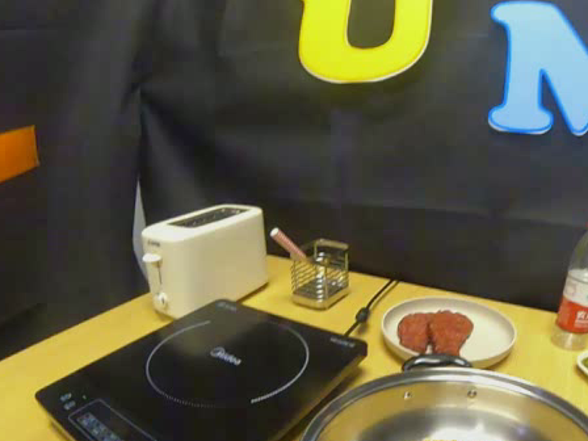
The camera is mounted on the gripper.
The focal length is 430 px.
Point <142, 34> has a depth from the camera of 38.3 inches.
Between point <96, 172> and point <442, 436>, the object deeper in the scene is point <96, 172>.
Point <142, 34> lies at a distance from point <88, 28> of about 8.9 inches.
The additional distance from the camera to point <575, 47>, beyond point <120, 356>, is 4.0 inches.
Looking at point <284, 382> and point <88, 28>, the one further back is point <88, 28>.
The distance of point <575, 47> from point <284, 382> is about 29.5 inches.
